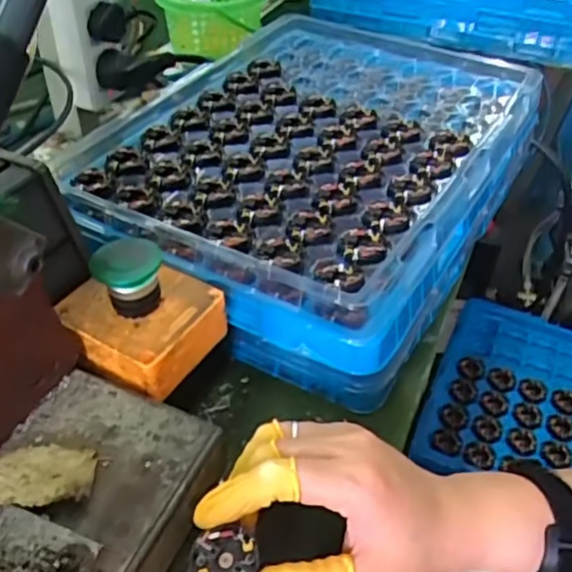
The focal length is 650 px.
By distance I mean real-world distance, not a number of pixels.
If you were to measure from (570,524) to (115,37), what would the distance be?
1.653 ft

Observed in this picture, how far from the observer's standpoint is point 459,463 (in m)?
0.694

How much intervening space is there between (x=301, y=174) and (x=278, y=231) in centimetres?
7.2

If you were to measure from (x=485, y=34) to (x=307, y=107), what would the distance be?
14.67 inches

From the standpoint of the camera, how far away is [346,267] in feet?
1.317

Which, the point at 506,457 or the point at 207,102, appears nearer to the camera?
the point at 207,102

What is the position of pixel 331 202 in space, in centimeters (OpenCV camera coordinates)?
(3.2, -5.9, 45.4)

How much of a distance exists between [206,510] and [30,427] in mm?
105

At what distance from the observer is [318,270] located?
0.399 meters

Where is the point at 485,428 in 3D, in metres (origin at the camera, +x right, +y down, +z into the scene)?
(0.227, 0.162, 0.739)

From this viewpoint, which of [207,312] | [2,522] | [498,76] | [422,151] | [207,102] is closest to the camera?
[2,522]

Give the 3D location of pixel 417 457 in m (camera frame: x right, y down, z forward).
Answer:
(0.140, 0.182, 0.691)

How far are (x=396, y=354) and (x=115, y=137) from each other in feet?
0.928

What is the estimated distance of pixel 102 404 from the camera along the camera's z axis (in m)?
0.348

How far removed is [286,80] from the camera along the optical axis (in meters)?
0.601

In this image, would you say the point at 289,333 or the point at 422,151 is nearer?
the point at 289,333

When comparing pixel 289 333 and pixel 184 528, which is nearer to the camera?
pixel 184 528

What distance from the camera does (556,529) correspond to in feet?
1.148

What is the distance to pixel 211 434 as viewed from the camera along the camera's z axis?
1.100 ft

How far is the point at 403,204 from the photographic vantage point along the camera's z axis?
1.477ft

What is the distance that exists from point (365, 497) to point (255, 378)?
0.141 m

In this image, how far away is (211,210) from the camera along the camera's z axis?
447 millimetres

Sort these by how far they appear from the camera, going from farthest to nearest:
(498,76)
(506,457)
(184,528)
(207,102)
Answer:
(506,457)
(498,76)
(207,102)
(184,528)
